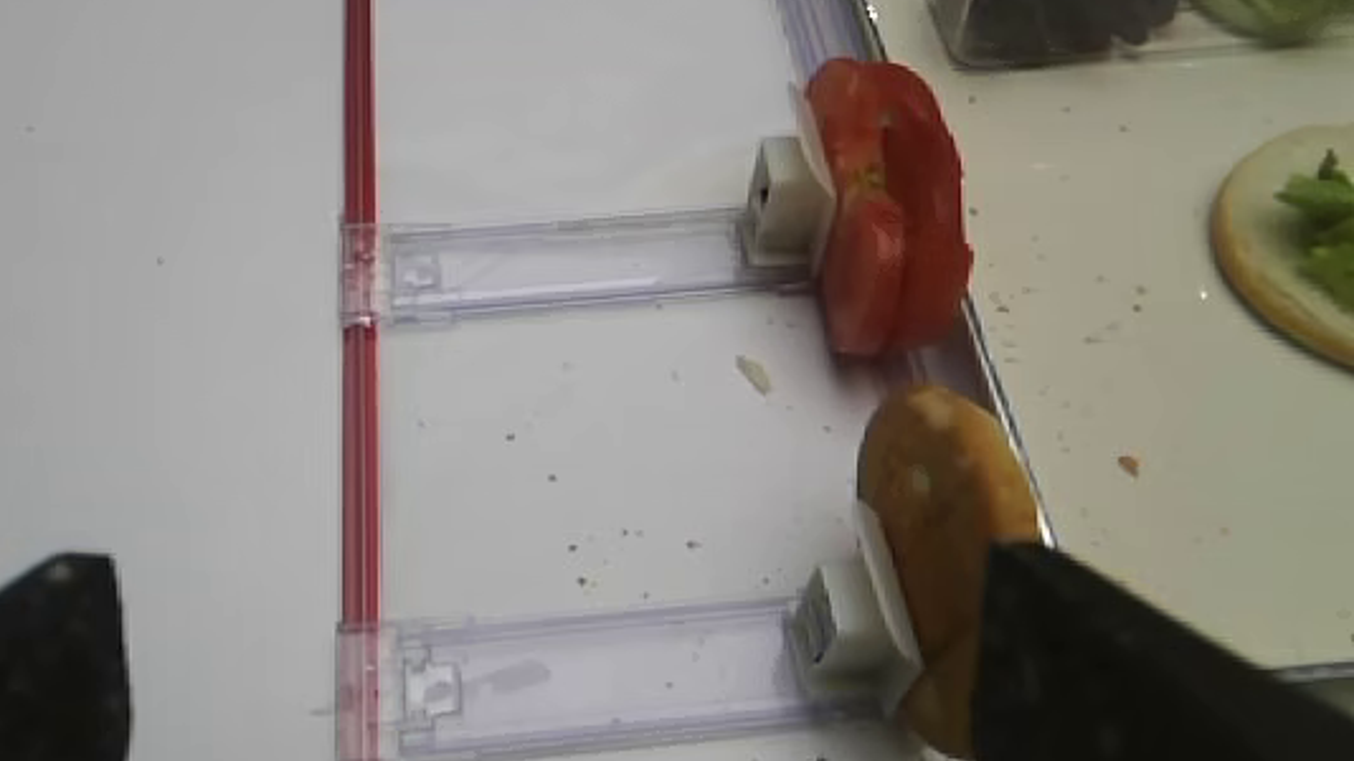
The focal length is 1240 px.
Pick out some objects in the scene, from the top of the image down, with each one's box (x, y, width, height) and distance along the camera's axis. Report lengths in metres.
1. red tomato slice: [806, 58, 165, 297]; 0.366 m
2. round flat bread: [1209, 124, 145, 244]; 0.390 m
3. red tomato slice: [819, 190, 86, 165]; 0.351 m
4. clear plastic rail: [342, 208, 467, 117]; 0.409 m

